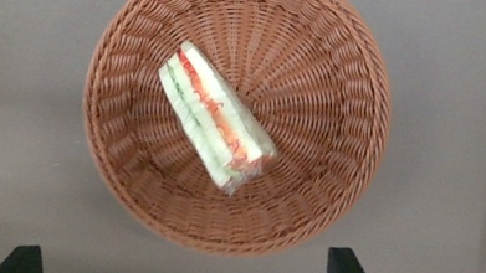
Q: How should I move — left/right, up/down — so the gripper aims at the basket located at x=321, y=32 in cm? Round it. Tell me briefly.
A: About 11 cm to the right and 6 cm up.
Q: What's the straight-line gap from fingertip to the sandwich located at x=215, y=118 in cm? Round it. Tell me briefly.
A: The fingertips are 26 cm from the sandwich located at x=215, y=118.
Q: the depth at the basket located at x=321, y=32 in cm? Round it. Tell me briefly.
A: About 48 cm.
